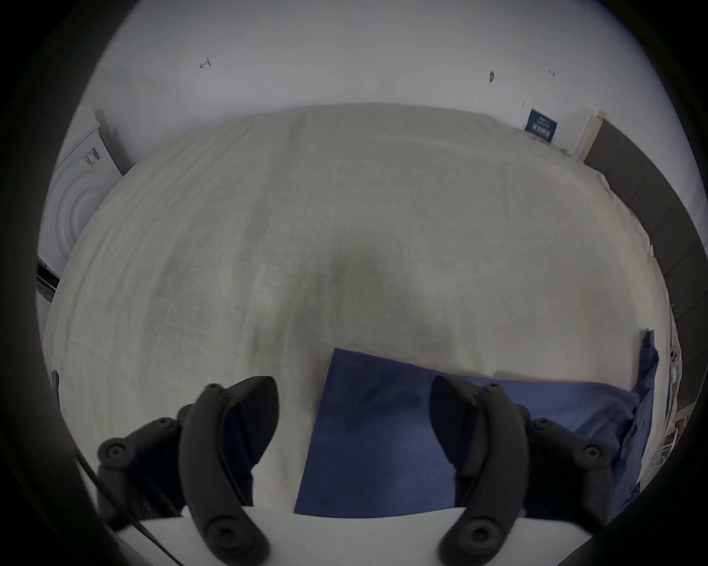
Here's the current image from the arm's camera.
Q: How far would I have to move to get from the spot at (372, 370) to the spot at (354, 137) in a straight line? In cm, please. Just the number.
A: 35
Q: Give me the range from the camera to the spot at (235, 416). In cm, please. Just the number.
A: 6
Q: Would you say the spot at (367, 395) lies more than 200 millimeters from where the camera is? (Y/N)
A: N
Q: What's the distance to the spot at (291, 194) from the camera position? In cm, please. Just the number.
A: 22
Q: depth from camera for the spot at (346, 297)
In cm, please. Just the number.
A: 16
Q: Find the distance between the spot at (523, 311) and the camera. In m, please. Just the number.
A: 0.15
